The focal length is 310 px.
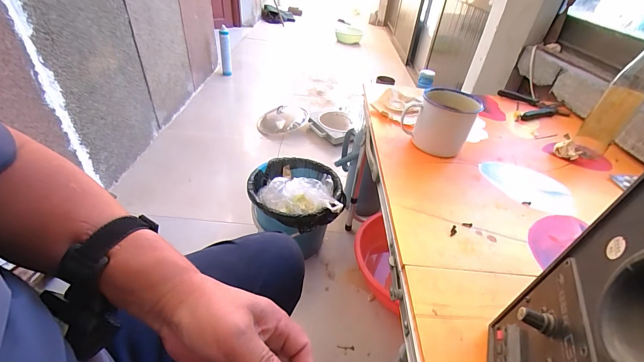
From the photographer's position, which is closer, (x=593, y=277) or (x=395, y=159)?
(x=593, y=277)

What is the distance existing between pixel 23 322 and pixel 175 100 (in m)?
1.631

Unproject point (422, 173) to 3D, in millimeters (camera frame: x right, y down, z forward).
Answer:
(172, -13, 521)

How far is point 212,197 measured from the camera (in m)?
1.250

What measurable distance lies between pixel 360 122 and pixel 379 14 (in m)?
1.373

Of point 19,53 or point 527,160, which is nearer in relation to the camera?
point 527,160

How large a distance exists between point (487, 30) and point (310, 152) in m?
0.889

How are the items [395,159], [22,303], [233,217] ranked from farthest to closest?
1. [233,217]
2. [395,159]
3. [22,303]

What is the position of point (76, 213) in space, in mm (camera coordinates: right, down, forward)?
(-207, 28, 258)

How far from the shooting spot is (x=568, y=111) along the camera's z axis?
75.2cm

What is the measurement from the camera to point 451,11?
1.785m

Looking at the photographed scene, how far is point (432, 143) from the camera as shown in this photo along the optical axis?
1.848 ft

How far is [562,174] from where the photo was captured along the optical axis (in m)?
0.562

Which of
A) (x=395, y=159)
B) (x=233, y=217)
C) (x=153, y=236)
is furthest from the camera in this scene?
(x=233, y=217)

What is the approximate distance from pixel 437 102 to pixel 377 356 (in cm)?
66.6

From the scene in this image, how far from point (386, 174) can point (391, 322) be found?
21.02 inches

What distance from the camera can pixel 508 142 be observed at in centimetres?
62.7

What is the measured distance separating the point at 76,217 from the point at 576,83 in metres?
0.972

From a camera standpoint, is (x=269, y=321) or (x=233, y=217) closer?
(x=269, y=321)

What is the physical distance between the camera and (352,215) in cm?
108.3

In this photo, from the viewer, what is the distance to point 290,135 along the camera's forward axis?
62.00 inches

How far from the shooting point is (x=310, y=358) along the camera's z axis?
27.6cm

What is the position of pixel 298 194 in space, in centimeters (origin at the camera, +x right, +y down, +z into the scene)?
(-6.9, 4.1, 90.8)
